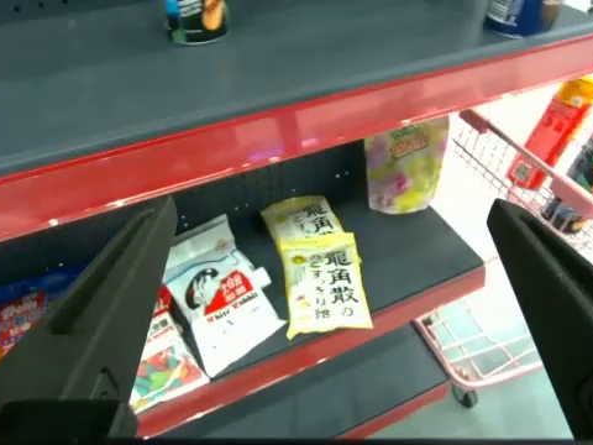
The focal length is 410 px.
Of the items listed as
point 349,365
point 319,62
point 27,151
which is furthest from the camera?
point 349,365

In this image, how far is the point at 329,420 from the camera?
0.898 meters

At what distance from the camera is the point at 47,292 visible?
0.653 m

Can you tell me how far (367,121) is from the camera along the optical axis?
13.35 inches

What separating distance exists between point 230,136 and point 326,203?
1.644 feet

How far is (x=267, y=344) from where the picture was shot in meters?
0.605

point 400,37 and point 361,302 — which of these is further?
point 361,302

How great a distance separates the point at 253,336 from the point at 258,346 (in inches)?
0.65

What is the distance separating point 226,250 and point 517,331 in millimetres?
949

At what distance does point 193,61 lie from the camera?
14.67 inches

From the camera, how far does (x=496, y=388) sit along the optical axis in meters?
1.060

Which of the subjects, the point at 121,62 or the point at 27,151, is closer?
the point at 27,151

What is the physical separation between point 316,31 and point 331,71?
95 millimetres

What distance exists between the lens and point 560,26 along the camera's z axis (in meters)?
0.394

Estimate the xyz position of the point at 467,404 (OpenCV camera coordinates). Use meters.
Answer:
(0.437, 0.465, 1.011)

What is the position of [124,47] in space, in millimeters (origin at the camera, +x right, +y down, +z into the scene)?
(-170, -173, 404)

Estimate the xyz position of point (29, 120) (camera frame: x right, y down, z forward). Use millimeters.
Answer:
(-202, -77, 309)

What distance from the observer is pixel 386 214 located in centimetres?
79.4

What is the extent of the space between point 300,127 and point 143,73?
15.3 cm

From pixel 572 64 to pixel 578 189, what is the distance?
0.203 m

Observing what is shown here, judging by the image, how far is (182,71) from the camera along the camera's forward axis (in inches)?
14.11

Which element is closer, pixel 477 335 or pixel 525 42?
pixel 525 42

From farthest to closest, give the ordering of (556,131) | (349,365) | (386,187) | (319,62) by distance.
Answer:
(349,365), (386,187), (556,131), (319,62)
